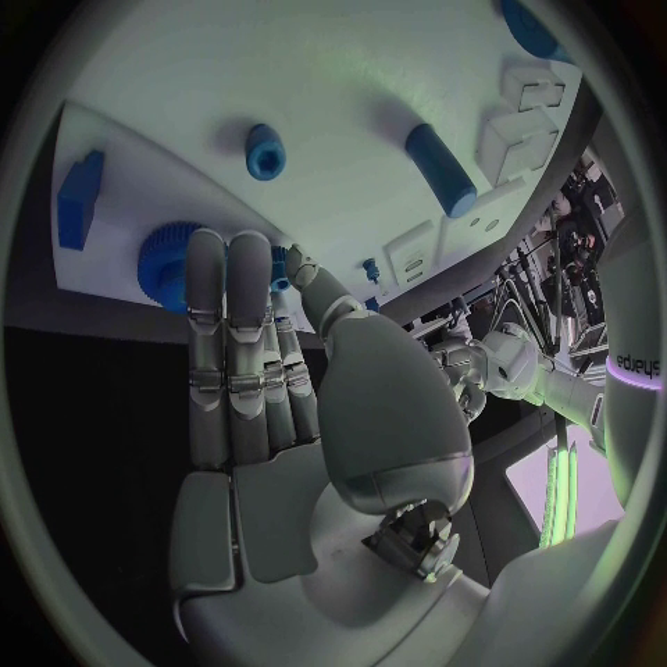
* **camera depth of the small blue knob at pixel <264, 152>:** 45 millimeters
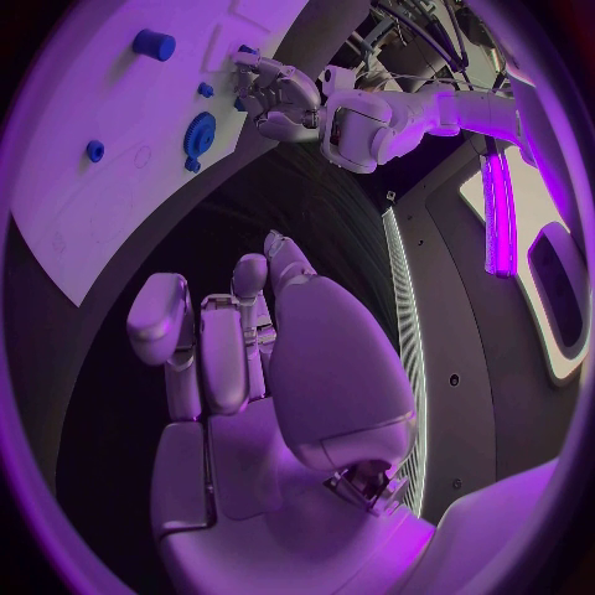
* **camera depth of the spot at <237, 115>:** 243 millimeters
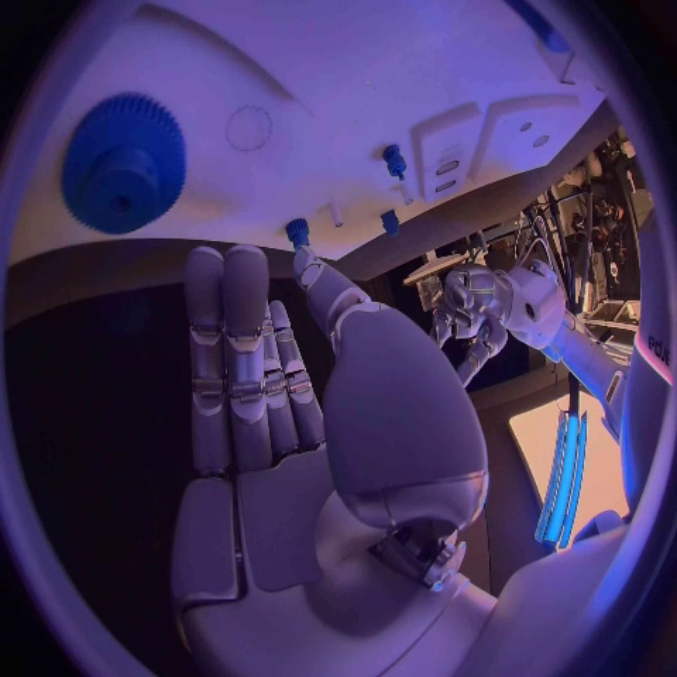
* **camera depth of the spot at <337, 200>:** 159 millimeters
